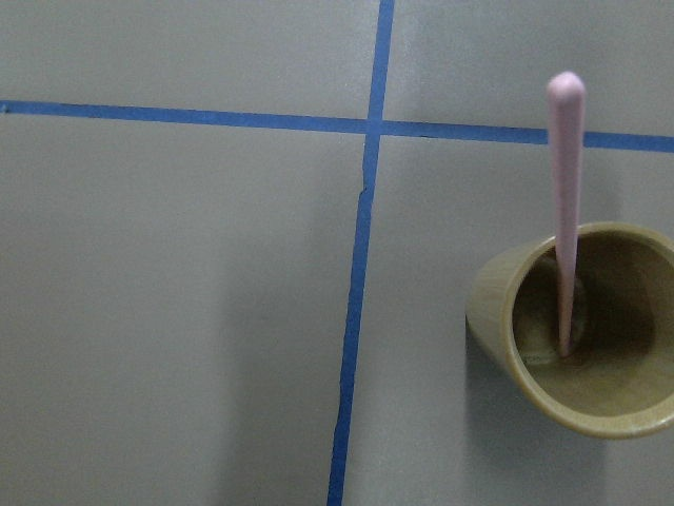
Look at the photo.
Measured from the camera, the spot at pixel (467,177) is 32.2 centimeters away.
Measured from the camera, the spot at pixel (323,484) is 32.5 centimeters away.
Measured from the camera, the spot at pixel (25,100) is 36.8 centimeters away.
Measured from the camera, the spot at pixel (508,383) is 31.2 centimeters away.
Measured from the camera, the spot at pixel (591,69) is 31.5 centimeters away.
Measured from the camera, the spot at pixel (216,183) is 34.5 centimeters away.
